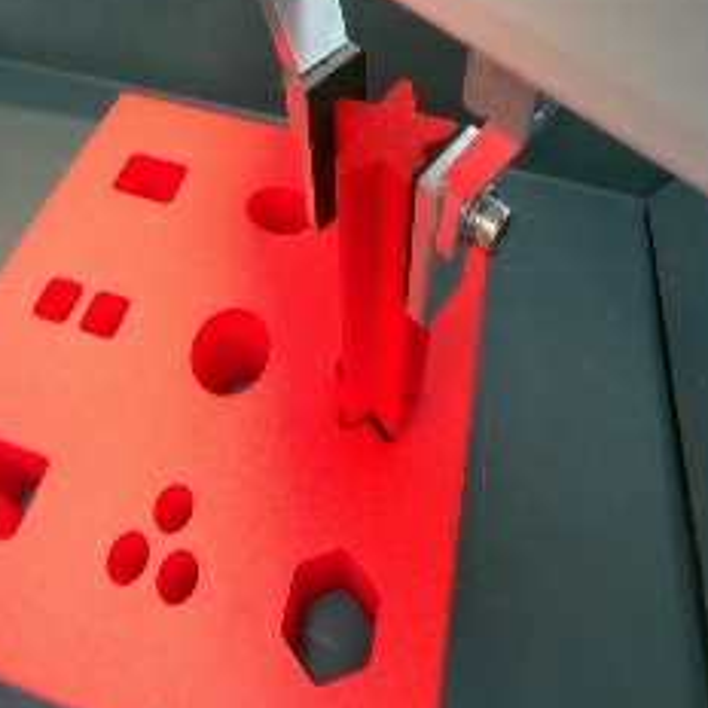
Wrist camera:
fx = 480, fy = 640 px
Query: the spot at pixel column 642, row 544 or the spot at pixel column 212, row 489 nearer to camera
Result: The spot at pixel column 212, row 489
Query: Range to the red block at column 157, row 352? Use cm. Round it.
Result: 21cm
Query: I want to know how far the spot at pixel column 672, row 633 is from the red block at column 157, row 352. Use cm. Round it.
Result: 25cm
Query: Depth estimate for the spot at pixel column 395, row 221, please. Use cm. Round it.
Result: 12cm
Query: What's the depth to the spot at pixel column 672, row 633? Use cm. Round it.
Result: 22cm
